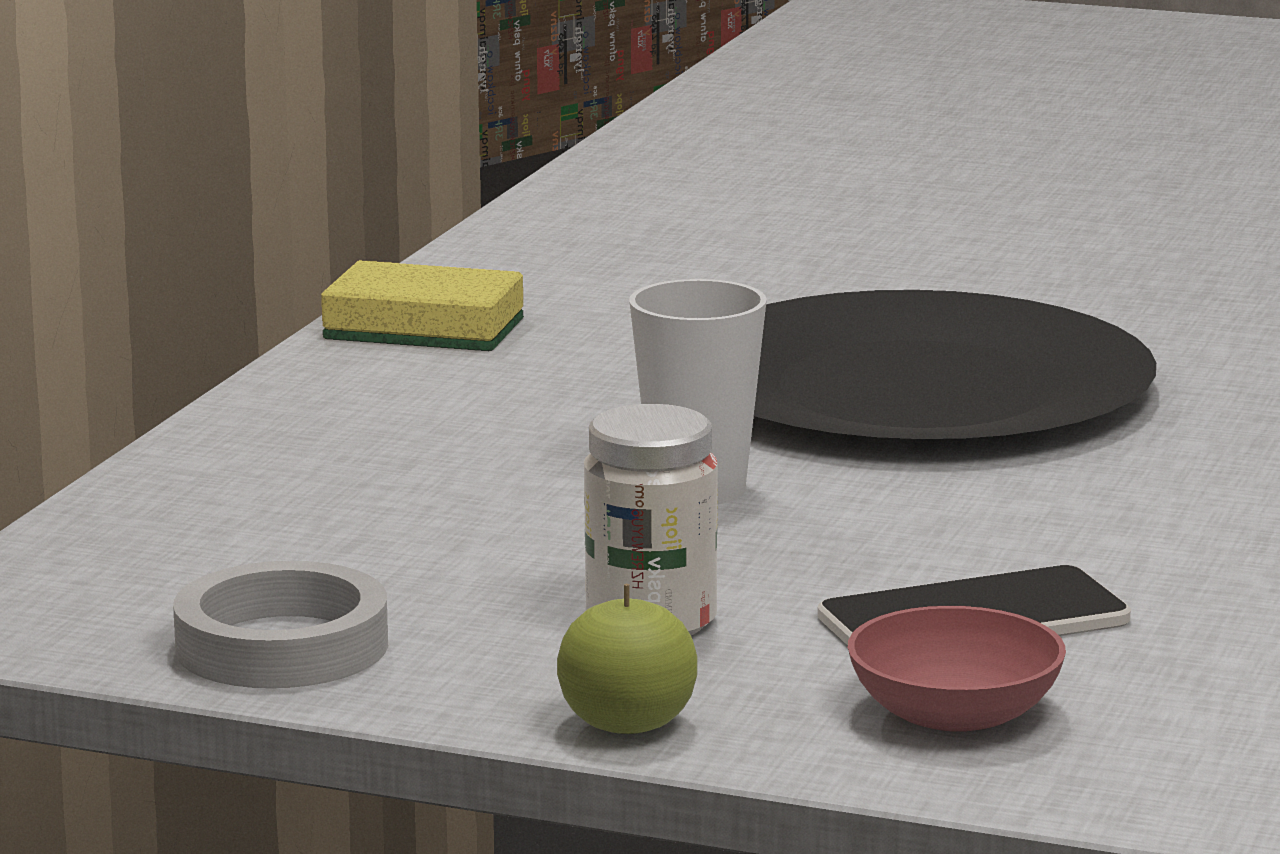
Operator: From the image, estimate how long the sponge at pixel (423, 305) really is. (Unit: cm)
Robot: approx. 12 cm
